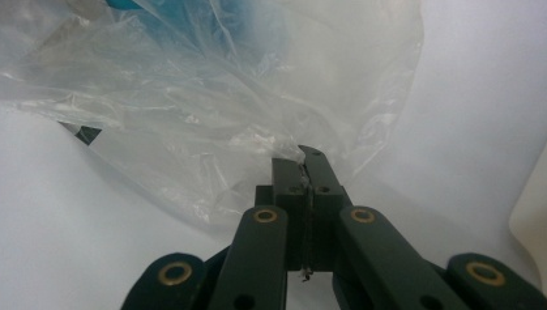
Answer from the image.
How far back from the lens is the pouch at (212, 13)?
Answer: ~15.7 centimeters
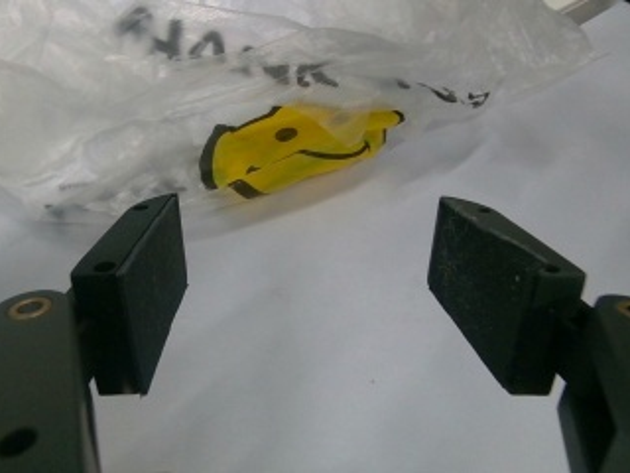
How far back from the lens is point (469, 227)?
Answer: ~9.7 centimeters
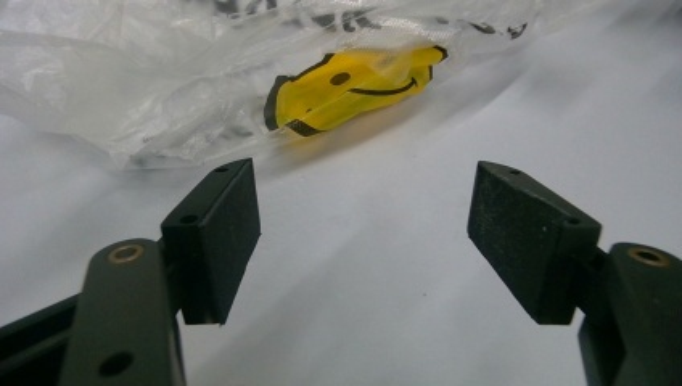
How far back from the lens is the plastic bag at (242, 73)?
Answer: ~17.3 centimeters
